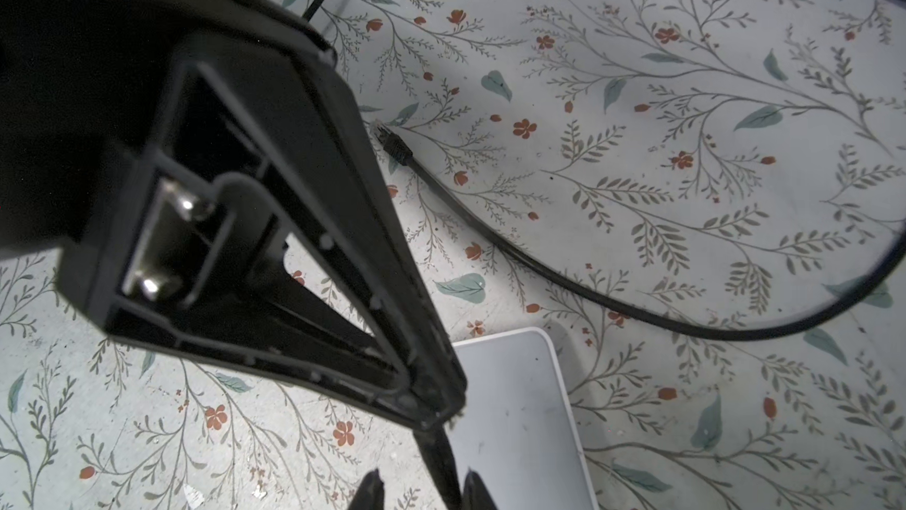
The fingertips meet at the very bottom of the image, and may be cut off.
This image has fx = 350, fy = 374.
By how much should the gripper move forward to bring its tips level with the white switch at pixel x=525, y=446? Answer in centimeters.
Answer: Approximately 6.5 centimeters
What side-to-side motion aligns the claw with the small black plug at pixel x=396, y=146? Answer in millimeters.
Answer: Left 16 millimeters
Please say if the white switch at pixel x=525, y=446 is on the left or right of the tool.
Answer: Right
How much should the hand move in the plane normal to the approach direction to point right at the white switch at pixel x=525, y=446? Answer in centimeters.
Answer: Right 5.5 centimeters, then down 6.0 centimeters
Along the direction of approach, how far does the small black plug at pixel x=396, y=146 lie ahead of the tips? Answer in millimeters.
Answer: Approximately 220 millimeters
